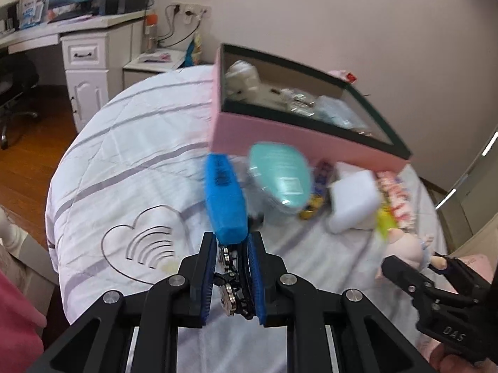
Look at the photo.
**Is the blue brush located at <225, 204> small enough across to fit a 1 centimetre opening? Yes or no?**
No.

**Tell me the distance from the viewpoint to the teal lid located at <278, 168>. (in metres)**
0.169 metres.

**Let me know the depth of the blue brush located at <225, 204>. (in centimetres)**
12.9 centimetres.

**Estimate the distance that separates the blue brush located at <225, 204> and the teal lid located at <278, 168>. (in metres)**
0.062 metres.

